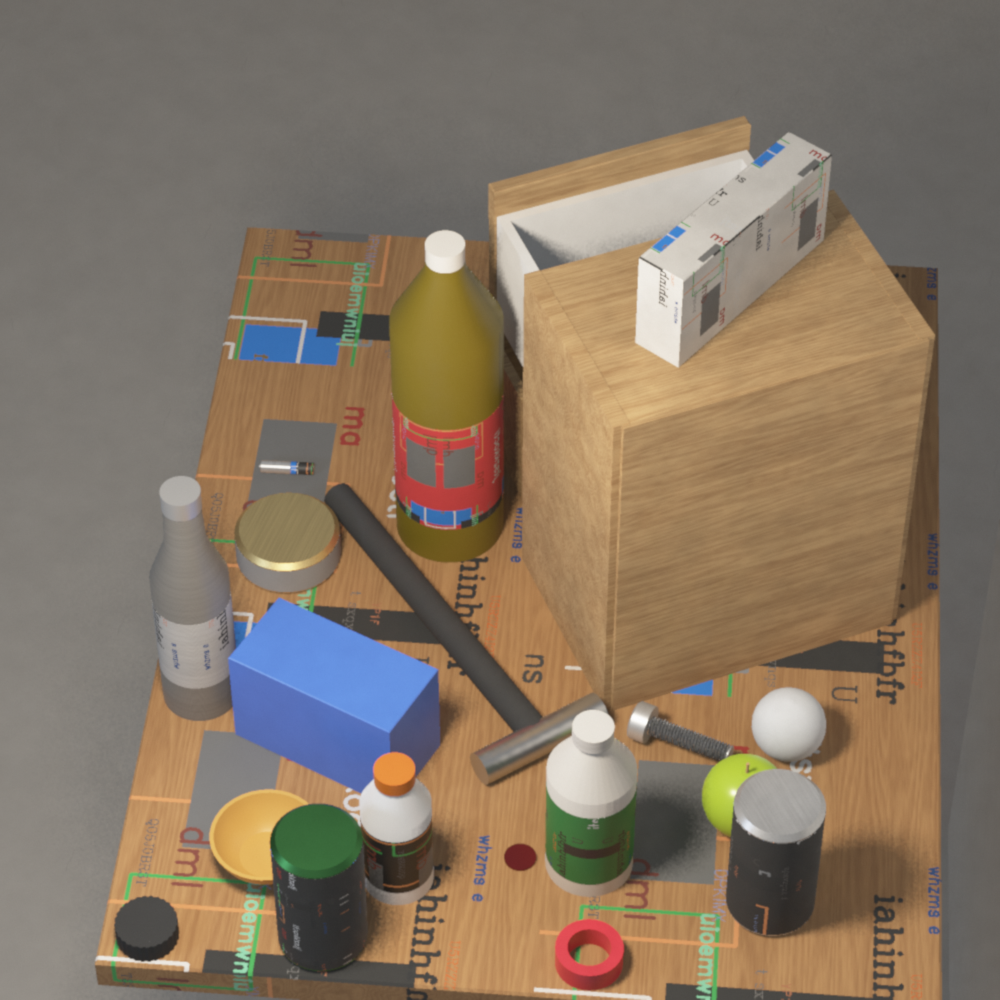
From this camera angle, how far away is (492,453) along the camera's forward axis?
101.18 inches

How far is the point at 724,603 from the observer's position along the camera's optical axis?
2.491 meters

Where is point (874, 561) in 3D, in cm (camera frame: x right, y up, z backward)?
(29.1, -4.8, -252.7)

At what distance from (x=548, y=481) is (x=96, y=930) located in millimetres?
1107

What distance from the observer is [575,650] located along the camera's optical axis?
256.4 cm

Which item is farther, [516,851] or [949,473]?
[949,473]

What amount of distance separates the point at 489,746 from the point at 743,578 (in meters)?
0.232

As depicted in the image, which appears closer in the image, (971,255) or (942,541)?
(942,541)

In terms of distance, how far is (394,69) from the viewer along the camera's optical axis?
434.1 centimetres

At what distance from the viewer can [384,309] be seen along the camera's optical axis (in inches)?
111.80

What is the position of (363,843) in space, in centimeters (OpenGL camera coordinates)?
(-10.0, -25.1, -237.9)

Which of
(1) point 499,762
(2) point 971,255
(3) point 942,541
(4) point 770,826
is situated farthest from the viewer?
(2) point 971,255

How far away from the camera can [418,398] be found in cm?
250.8

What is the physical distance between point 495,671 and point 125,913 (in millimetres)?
352

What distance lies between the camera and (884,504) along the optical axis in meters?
2.480

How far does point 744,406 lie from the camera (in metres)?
2.335

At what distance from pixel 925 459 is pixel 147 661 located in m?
1.212
